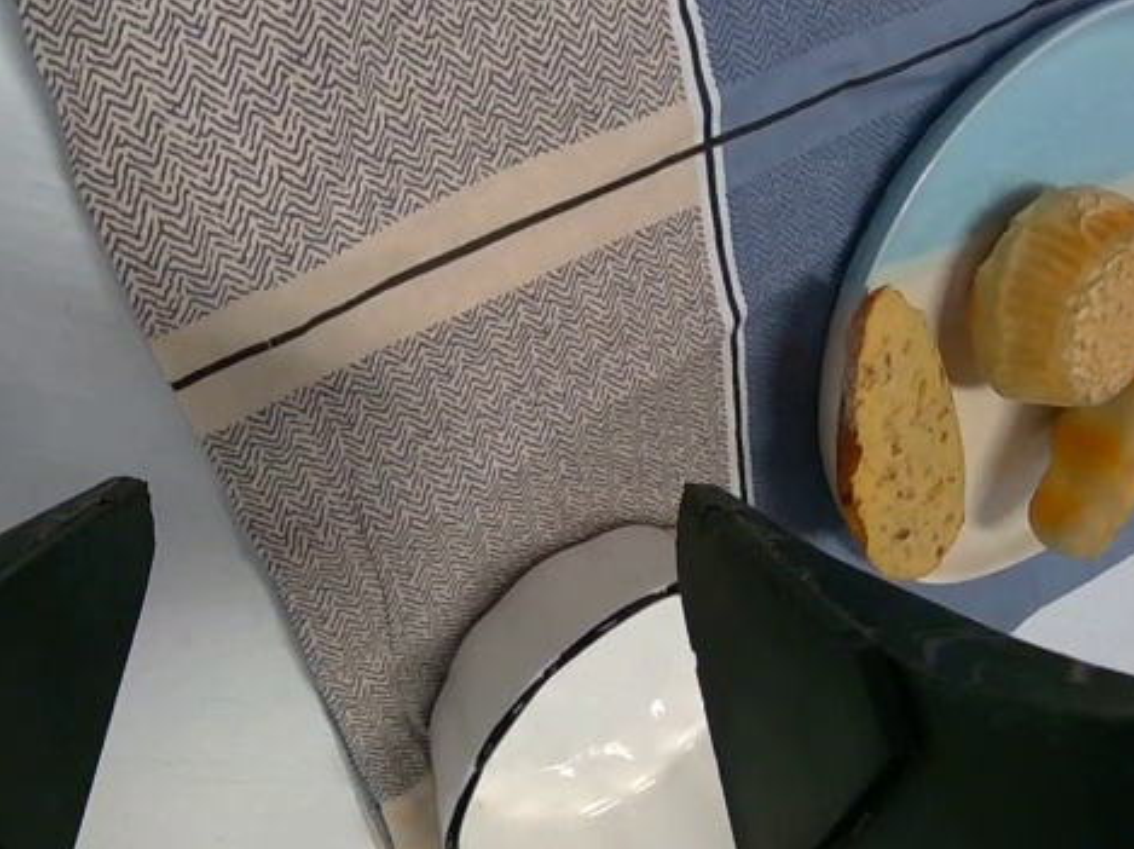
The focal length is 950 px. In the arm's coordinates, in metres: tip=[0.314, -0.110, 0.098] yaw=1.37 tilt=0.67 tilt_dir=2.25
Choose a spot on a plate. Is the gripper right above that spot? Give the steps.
Plate: pixel (1115, 97)
Spot straight below the gripper: (263, 349)
Gap right in the picture ≈ 0.276 m
Gap up in the picture ≈ 0.047 m
Picture right, in the arm's axes = (cos(yaw), sin(yaw)) = (cos(1.37), sin(1.37)) = (0.199, 0.980)
Picture up, in the arm's axes = (-sin(yaw), cos(yaw)) = (-0.980, 0.199)
Move = gap right · picture right + gap up · picture up = 0.276 · (0.199, 0.980) + 0.047 · (-0.980, 0.199) = (0.009, 0.280) m
Target = tip + move = (0.314, -0.110) + (0.009, 0.280) = (0.323, 0.170) m
Length of the move = √(0.009² + 0.280²) = 0.280 m
Lined up (within 0.02 m)? 0.280 ≥ 0.02, so no
